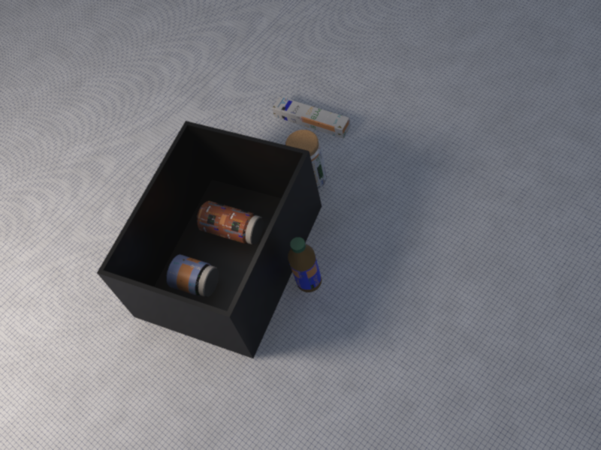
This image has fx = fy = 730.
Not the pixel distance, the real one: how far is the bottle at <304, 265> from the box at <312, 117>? 1.5 ft.
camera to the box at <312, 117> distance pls 6.0 ft.
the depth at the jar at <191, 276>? 5.2 ft.
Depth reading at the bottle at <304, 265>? 5.0 ft.
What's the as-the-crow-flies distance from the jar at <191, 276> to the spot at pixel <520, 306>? 2.3 ft.
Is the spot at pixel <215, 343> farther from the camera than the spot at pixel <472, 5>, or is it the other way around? The spot at pixel <472, 5>.
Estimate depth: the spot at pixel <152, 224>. 5.2 ft.
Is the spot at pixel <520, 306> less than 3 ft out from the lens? No.
